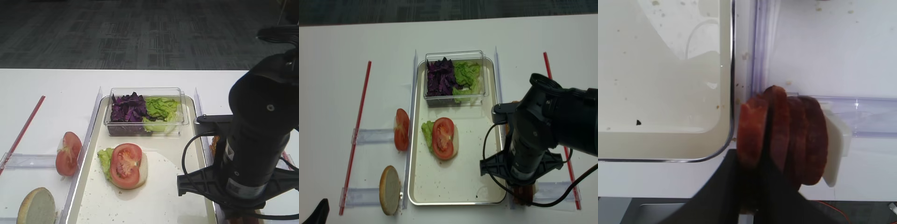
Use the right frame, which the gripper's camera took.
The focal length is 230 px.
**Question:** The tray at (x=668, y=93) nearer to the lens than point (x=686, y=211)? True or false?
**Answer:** False.

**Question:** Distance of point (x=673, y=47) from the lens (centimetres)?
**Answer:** Approx. 15.9cm.

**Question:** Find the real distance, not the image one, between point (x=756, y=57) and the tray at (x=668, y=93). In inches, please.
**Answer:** Approx. 2.8in.

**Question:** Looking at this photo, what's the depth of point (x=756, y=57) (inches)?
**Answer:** Approx. 6.5in.

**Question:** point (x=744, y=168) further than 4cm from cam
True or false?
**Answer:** True.

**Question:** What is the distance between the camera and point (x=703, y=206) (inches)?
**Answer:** Approx. 2.7in.

